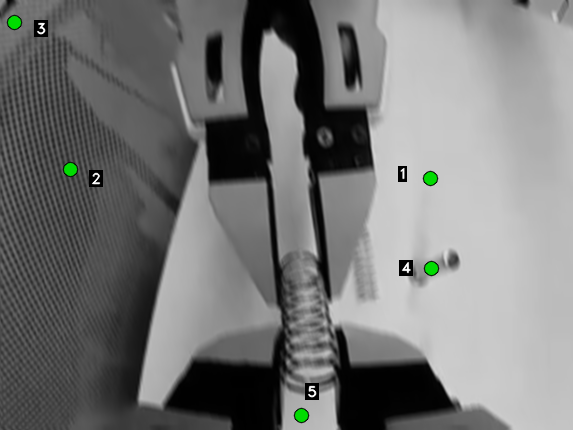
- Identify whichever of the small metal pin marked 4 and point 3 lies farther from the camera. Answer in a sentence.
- The more distant is the small metal pin marked 4.
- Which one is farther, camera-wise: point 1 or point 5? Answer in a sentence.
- The more distant is point 1.
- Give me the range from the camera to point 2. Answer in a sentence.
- The depth is 8.1 inches.
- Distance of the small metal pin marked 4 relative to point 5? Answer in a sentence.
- I get 5.4 inches.
